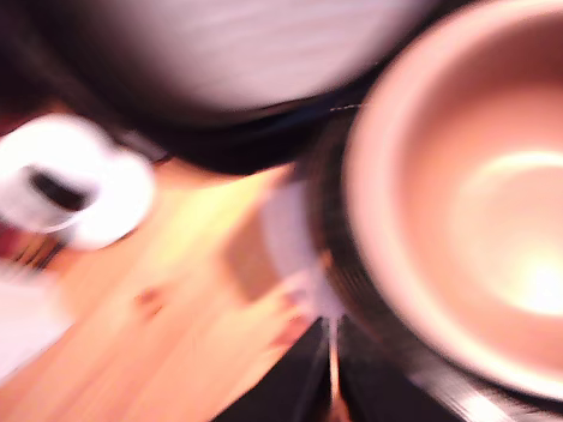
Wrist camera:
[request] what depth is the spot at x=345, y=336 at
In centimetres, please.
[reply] 11.8 centimetres.
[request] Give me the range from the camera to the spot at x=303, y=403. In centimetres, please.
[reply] Approximately 9.0 centimetres.
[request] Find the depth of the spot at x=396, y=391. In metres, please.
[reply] The spot at x=396, y=391 sits about 0.092 metres away.
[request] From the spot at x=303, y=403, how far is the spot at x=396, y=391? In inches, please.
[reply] Somewhere around 0.6 inches.
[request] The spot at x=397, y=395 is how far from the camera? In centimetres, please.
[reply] The camera is 9.1 centimetres from the spot at x=397, y=395.
